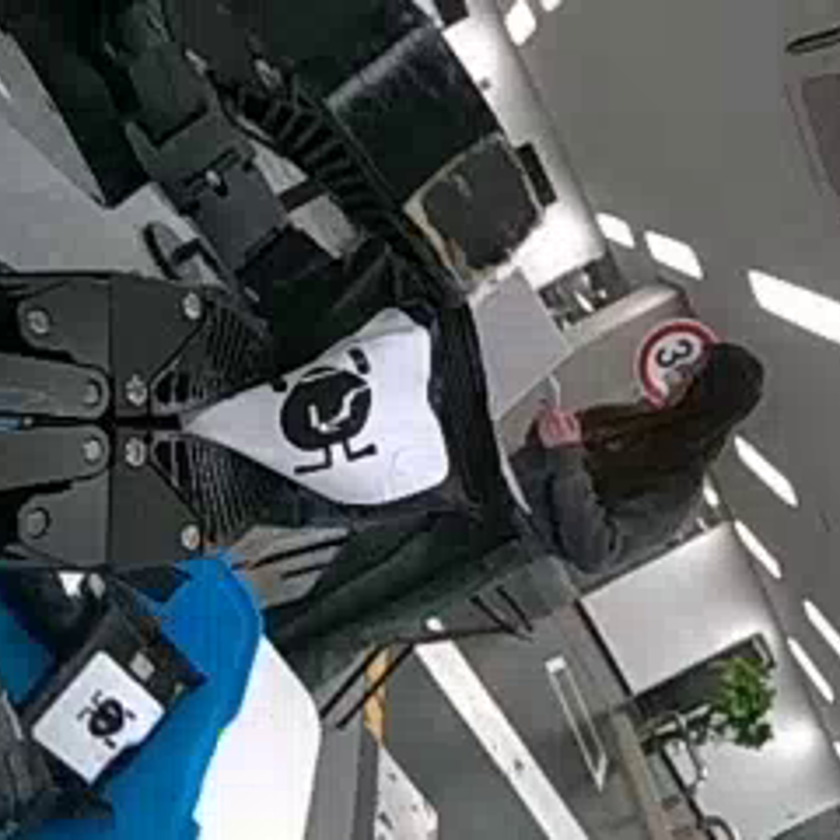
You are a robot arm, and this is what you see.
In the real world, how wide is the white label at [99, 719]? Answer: 2.3 inches
